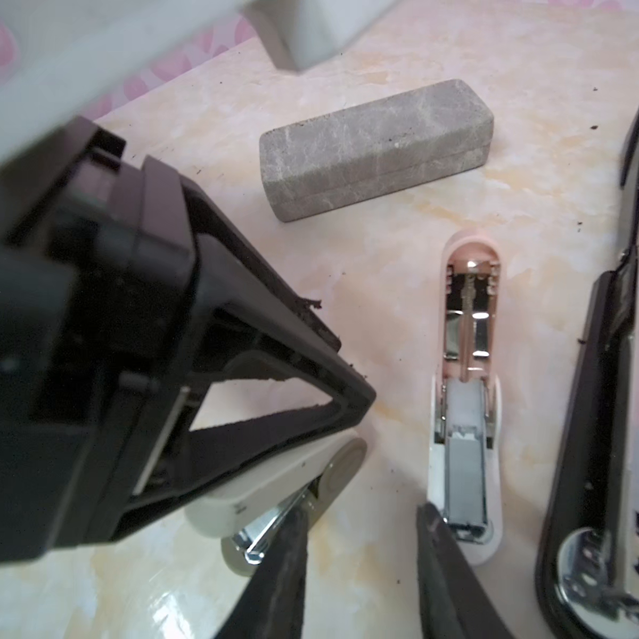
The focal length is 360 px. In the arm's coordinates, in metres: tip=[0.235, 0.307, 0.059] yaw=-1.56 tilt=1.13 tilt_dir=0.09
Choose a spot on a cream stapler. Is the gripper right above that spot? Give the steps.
Cream stapler: pixel (272, 486)
Where the gripper would land: (380, 552)
Offset right in the picture ≈ -0.026 m
Offset up in the picture ≈ 0.011 m
Picture right, in the arm's axes = (cos(yaw), sin(yaw)) = (cos(-1.56), sin(-1.56)) = (0.011, -1.000)
Picture up, in the arm's axes = (-sin(yaw), cos(yaw)) = (1.000, 0.011)
Move = offset right × picture right + offset up × picture up = -0.026 × (0.011, -1.000) + 0.011 × (1.000, 0.011) = (0.011, 0.026) m
Target = tip + move = (0.235, 0.307) + (0.011, 0.026) = (0.246, 0.333) m
Distance to move = √(0.011² + 0.026²) = 0.028 m
Lined up (within 0.02 m)? 0.028 ≥ 0.02, so no
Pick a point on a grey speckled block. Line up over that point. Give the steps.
Grey speckled block: pixel (377, 149)
Where the gripper would land: (380, 552)
Offset right in the picture ≈ 0.012 m
Offset up in the picture ≈ 0.208 m
Picture right, in the arm's axes = (cos(yaw), sin(yaw)) = (cos(-1.56), sin(-1.56)) = (0.011, -1.000)
Picture up, in the arm's axes = (-sin(yaw), cos(yaw)) = (1.000, 0.011)
Move = offset right × picture right + offset up × picture up = 0.012 × (0.011, -1.000) + 0.208 × (1.000, 0.011) = (0.208, -0.010) m
Target = tip + move = (0.235, 0.307) + (0.208, -0.010) = (0.443, 0.297) m
Distance to move = √(0.208² + (-0.010)²) = 0.208 m
Lined up already (within 0.02 m)? 0.208 ≥ 0.02, so no
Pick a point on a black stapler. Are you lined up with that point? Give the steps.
Black stapler: pixel (637, 387)
Where the gripper would land: (380, 552)
Offset right in the picture ≈ 0.097 m
Offset up in the picture ≈ 0.041 m
Picture right, in the arm's axes = (cos(yaw), sin(yaw)) = (cos(-1.56), sin(-1.56)) = (0.011, -1.000)
Picture up, in the arm's axes = (-sin(yaw), cos(yaw)) = (1.000, 0.011)
Move = offset right × picture right + offset up × picture up = 0.097 × (0.011, -1.000) + 0.041 × (1.000, 0.011) = (0.042, -0.097) m
Target = tip + move = (0.235, 0.307) + (0.042, -0.097) = (0.277, 0.210) m
Distance to move = √(0.042² + (-0.097)²) = 0.106 m
Lined up (within 0.02 m)? 0.106 ≥ 0.02, so no
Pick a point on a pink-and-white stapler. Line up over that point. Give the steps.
Pink-and-white stapler: pixel (465, 387)
Where the gripper would land: (380, 552)
Offset right in the picture ≈ 0.040 m
Offset up in the picture ≈ 0.051 m
Picture right, in the arm's axes = (cos(yaw), sin(yaw)) = (cos(-1.56), sin(-1.56)) = (0.011, -1.000)
Picture up, in the arm's axes = (-sin(yaw), cos(yaw)) = (1.000, 0.011)
Move = offset right × picture right + offset up × picture up = 0.040 × (0.011, -1.000) + 0.051 × (1.000, 0.011) = (0.051, -0.039) m
Target = tip + move = (0.235, 0.307) + (0.051, -0.039) = (0.286, 0.268) m
Distance to move = √(0.051² + (-0.039)²) = 0.064 m
Lined up already (within 0.02 m)? 0.064 ≥ 0.02, so no
